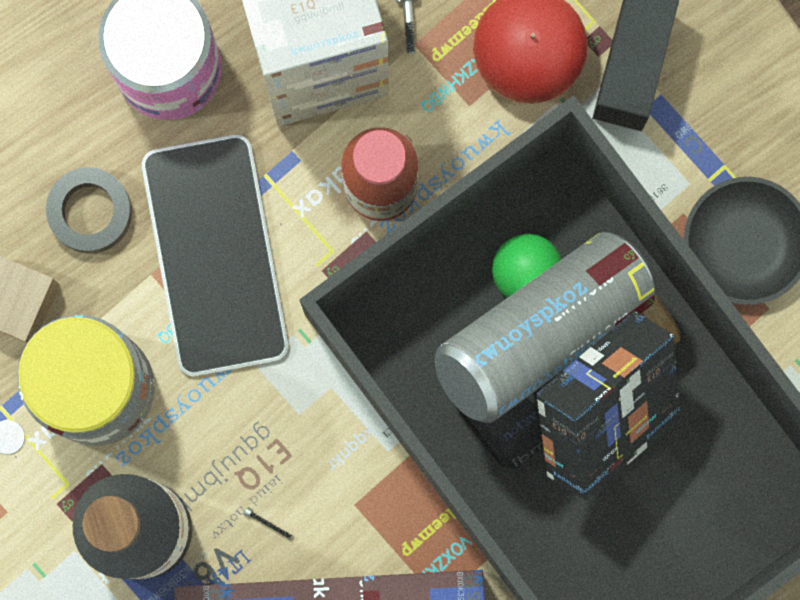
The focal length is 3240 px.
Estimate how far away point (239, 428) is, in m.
1.997
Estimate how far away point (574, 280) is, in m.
1.876
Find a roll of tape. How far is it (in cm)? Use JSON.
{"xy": [65, 193], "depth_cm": 199.1}
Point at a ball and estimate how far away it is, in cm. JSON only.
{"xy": [522, 262], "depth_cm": 196.0}
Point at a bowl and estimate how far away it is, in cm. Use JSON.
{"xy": [747, 238], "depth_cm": 200.3}
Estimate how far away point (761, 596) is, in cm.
186.9
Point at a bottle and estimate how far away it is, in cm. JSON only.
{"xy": [380, 173], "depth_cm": 187.2}
